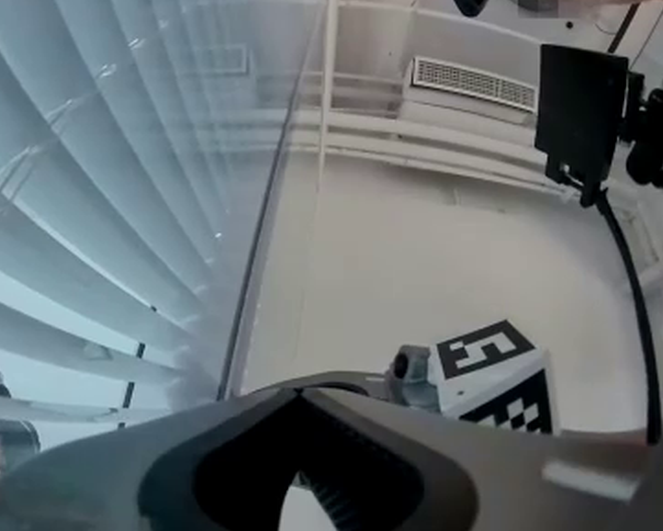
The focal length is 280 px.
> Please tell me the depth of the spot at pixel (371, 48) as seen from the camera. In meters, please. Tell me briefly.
Looks like 1.47 m.
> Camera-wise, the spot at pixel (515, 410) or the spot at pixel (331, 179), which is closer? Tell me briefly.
Looks like the spot at pixel (515, 410).
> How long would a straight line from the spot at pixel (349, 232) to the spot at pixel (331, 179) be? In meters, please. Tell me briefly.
Straight line: 0.43 m.
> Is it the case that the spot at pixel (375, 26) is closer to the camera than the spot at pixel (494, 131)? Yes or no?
Yes
